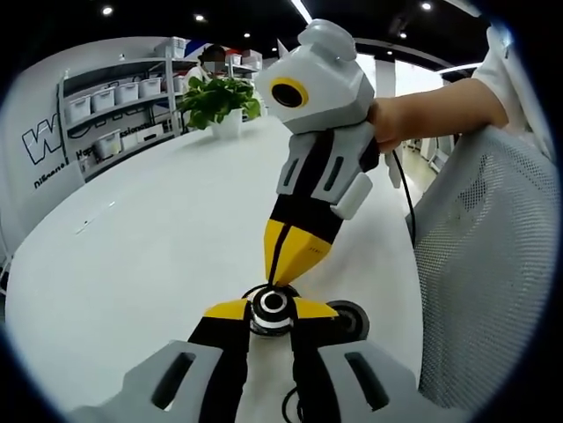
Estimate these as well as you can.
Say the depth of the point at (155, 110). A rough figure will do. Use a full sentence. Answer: Seen from the camera, the point at (155, 110) lies at a depth of 198 centimetres.
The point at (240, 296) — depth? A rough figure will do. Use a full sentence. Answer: Along the camera's viewing axis, the point at (240, 296) is 15 centimetres out.
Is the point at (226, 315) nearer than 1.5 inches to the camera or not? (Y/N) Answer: N.
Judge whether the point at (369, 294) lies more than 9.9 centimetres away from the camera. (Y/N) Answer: Y.
